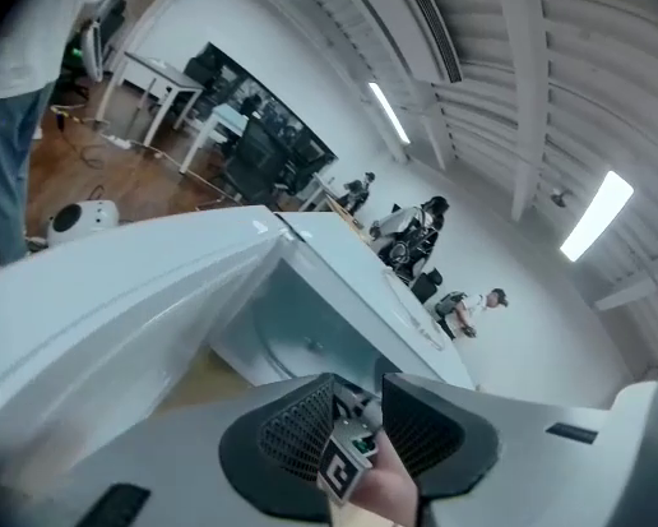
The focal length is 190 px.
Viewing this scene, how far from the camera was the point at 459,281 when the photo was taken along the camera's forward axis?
2441 millimetres

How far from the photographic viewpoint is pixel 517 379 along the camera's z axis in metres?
1.479

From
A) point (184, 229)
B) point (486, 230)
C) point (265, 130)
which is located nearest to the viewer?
point (184, 229)

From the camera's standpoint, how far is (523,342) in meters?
1.582

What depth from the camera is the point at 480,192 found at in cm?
254.5

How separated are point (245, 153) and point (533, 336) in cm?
374.1

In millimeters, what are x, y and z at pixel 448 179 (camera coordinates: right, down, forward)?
(2127, -1609, 3011)

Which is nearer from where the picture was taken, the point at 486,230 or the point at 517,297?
the point at 517,297

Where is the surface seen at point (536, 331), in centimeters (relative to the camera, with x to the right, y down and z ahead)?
(259.4, 82.1, 151.1)

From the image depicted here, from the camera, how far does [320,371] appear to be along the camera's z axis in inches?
14.02

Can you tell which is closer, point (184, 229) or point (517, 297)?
point (184, 229)

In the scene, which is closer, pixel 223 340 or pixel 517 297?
pixel 223 340

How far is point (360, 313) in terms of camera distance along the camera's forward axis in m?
0.191

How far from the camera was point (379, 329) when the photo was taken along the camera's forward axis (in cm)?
19.1

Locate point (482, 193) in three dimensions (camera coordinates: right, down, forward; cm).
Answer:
(247.3, -123.1, 250.9)

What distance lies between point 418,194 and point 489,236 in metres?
1.558

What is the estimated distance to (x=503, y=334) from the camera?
5.906 feet

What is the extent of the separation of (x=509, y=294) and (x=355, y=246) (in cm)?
286.8

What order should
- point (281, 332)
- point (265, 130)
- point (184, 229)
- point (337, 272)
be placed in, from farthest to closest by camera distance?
1. point (265, 130)
2. point (281, 332)
3. point (337, 272)
4. point (184, 229)

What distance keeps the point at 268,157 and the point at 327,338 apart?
1.571 m

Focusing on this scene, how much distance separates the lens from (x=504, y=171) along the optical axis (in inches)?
77.75

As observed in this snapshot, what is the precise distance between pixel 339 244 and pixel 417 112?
11.001 feet

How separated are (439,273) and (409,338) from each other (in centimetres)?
275.0
